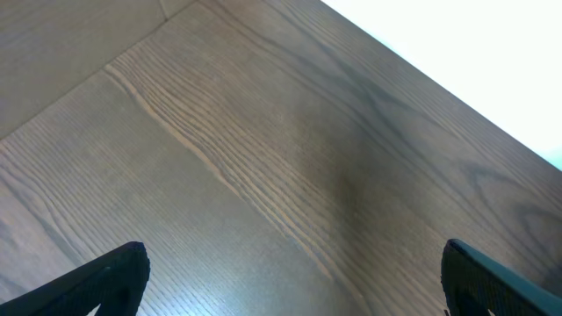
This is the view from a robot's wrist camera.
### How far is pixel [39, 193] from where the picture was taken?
Approximately 36.5 cm

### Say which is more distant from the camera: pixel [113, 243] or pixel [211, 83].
Pixel [211, 83]

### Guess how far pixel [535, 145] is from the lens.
Approximately 43.5 cm

